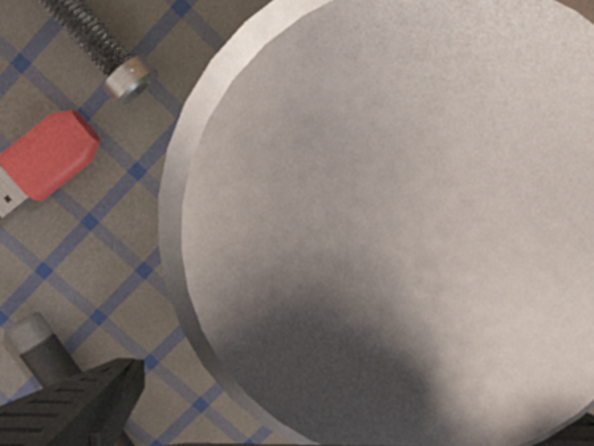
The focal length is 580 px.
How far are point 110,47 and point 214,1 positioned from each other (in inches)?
1.30

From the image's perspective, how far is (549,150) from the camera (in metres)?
0.07

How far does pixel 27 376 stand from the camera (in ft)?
0.66

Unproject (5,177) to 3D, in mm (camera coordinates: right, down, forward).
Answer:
(-88, -14, 179)

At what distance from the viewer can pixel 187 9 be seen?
6.88 inches

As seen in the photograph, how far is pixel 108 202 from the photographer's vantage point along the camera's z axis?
188 millimetres

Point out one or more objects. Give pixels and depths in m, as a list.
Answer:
- plug (40,162): 0.176 m
- can (426,205): 0.074 m
- bolt (81,23): 0.165 m

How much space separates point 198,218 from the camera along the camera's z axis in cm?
7.5

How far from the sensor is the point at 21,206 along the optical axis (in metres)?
0.19

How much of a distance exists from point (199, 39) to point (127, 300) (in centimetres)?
8.7

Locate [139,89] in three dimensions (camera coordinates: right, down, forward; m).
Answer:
(-0.047, -0.040, 0.176)

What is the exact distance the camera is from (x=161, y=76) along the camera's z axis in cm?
17.9

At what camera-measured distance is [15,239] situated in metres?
0.19
